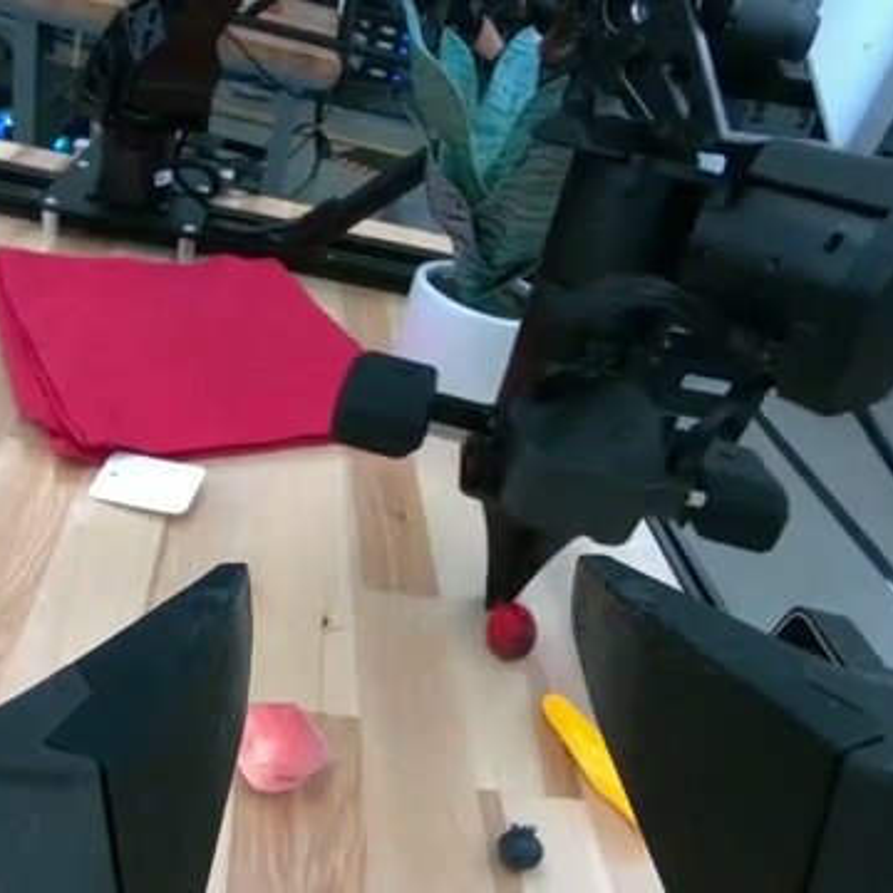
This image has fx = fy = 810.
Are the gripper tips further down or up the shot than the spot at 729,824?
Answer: Up.
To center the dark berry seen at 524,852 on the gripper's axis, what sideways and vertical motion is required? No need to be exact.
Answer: 0.05 m to the right, 0.16 m down.
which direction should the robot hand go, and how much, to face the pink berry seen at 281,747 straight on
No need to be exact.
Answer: 0.03 m to the left, 0.13 m down.
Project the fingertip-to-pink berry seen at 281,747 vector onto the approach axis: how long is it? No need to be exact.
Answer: 0.12 m.
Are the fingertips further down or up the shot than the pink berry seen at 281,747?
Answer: Up.
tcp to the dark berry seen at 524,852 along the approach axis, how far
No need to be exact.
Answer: 0.11 m.
